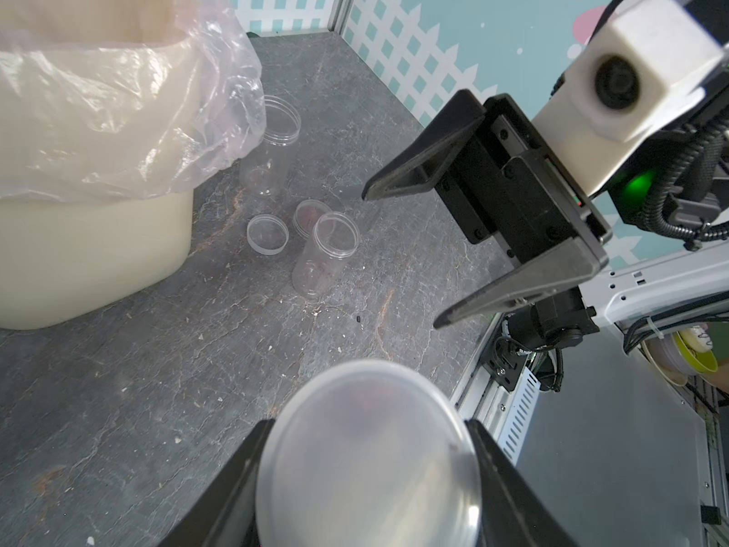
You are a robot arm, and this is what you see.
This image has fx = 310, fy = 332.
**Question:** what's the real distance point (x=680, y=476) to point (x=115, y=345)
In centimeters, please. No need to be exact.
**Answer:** 94 centimeters.

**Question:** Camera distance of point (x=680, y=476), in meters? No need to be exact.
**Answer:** 0.58 meters.

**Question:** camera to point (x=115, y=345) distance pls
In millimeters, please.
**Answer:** 310 millimeters.

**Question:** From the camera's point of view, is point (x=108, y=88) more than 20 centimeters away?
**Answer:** No.

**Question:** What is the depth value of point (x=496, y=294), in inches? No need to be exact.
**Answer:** 6 inches.

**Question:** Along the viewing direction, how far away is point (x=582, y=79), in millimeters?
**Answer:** 120 millimeters.

